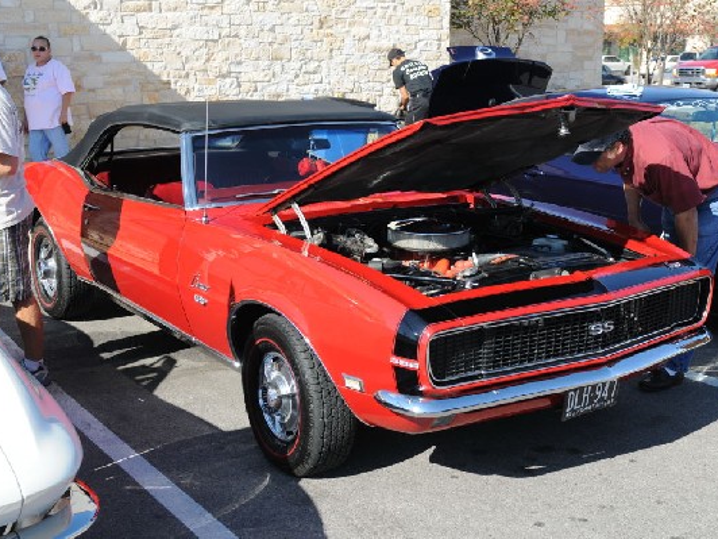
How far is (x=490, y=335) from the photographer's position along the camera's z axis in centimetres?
364

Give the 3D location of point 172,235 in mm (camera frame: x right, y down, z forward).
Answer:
(-949, -171, 4787)

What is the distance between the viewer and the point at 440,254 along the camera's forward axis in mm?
4552

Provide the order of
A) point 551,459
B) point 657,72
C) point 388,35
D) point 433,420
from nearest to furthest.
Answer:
point 433,420 → point 551,459 → point 388,35 → point 657,72

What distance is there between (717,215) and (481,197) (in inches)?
49.9

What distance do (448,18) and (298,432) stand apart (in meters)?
13.3

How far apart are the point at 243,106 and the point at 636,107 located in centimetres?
241

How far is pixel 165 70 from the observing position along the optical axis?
46.8 ft

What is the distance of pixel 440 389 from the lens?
3.52 meters

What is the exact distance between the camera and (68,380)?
5400 millimetres

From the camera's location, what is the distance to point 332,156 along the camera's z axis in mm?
5317

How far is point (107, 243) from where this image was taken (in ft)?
17.7

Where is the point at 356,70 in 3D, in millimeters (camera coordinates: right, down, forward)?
(-34, -3316, 15743)

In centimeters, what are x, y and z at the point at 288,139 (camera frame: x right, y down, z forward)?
(-40, -72, 526)

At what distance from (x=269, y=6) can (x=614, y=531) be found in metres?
12.6

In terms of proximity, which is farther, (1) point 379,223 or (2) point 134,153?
(2) point 134,153

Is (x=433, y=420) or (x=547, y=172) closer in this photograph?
(x=433, y=420)

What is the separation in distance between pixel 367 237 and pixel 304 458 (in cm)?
116

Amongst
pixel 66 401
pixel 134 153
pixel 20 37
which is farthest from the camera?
pixel 20 37

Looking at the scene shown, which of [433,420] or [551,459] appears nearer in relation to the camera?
[433,420]

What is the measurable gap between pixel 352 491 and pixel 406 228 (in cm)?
133

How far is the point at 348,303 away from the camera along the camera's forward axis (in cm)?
363

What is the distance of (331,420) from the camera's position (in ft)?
12.6
